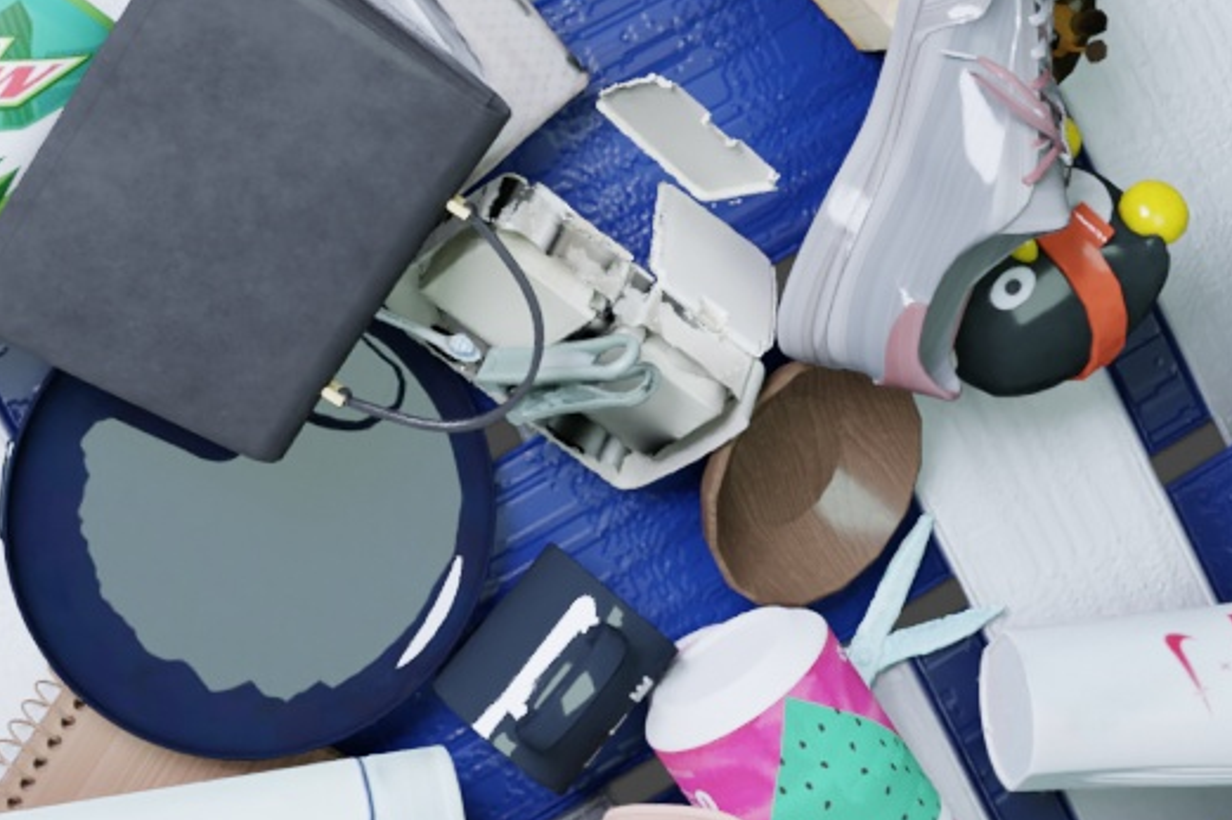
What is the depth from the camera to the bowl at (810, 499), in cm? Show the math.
Opposite edges: (801, 363), (801, 607)
Physical size across the line of sight ≈ 10.5 cm
Size in pixels = 607 − 363 = 244 px
Focal length ≈ 2170 px
Depth = focal length × physical size / size in pixels = 2170 × 10.5 / 244 = 93.4 cm
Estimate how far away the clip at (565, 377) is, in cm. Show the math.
Opposite edges: (480, 387), (652, 365)
Physical size across the line of sight ≈ 6.9 cm
Size in pixels = √((652 − 480)² + (387 − 365)²) = 173 px
Depth = focal length × physical size / size in pixels = 2170 × 6.9 / 173 = 86.5 cm
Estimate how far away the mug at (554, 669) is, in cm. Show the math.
Opposite edges: (614, 593), (487, 744)
Physical size across the line of sight ≈ 8.1 cm
Size in pixels = √((614 − 487)² + (744 − 593)²) = 197 px
Depth = focal length × physical size / size in pixels = 2170 × 8.1 / 197 = 89.2 cm
